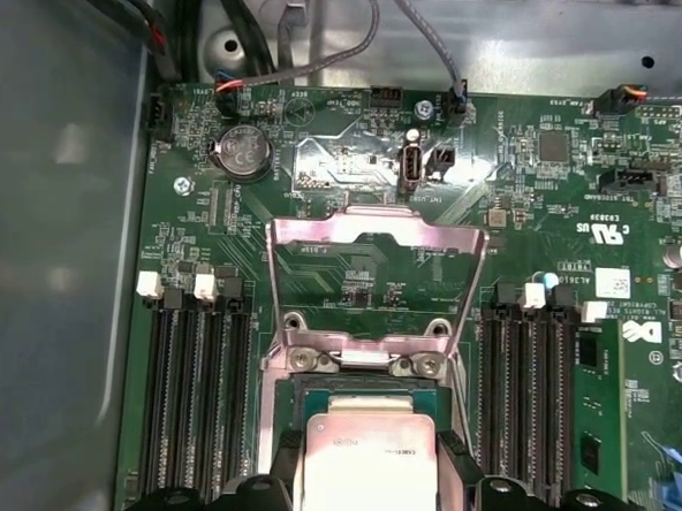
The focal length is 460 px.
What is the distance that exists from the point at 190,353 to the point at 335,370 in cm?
5.5

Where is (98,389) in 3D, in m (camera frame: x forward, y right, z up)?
(0.161, -0.086, -0.048)

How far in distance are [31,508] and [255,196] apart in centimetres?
12.1

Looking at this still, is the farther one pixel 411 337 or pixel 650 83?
pixel 650 83

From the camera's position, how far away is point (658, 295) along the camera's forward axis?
172 millimetres

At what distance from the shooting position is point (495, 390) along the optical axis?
16.7cm

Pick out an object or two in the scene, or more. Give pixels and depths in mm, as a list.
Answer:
- cpu cover (378, 228): 123 mm

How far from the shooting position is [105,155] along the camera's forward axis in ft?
0.519

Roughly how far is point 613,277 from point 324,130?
127 mm

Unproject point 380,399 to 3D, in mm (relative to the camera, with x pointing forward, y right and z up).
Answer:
(152, 13, -48)

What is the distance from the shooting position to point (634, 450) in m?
0.166

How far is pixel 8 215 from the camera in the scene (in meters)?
0.115

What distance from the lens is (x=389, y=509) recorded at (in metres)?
0.145

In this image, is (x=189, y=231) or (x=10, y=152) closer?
(x=10, y=152)

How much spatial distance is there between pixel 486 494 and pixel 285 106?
153 millimetres

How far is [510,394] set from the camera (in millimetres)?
166

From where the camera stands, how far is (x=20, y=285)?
0.120 m

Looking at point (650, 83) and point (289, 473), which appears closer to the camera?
point (289, 473)
